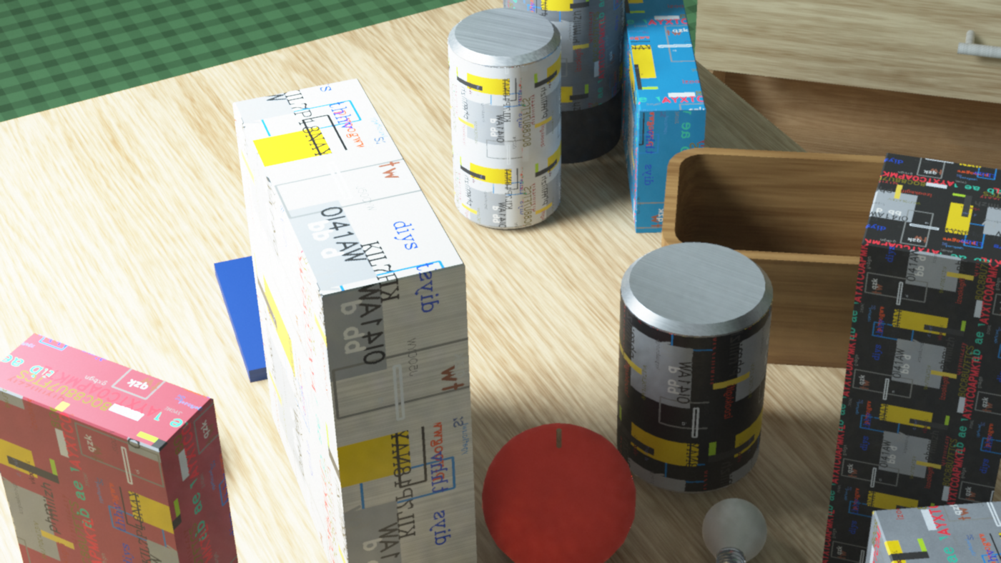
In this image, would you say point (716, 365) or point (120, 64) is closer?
point (716, 365)

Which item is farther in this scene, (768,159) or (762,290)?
(768,159)

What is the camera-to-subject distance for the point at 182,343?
1.024 meters

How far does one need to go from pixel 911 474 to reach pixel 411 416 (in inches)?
9.08

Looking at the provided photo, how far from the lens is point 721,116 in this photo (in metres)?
1.205

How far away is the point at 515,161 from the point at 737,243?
14.1 cm

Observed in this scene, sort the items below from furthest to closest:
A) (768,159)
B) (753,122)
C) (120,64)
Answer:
(120,64)
(753,122)
(768,159)

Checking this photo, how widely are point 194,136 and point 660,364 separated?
45.4 cm

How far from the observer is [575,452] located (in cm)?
84.5

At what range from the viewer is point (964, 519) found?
2.486 ft

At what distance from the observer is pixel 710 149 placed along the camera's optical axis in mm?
1043

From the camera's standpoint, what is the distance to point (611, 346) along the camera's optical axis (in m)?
1.014

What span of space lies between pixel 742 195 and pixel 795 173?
0.034 metres

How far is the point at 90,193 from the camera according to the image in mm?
1147

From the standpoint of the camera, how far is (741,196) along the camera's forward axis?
1.054m

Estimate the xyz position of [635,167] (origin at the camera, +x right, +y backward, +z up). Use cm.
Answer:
(8.1, -109.0, 6.9)

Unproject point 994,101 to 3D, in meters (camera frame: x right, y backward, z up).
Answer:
(0.479, -1.748, 0.174)
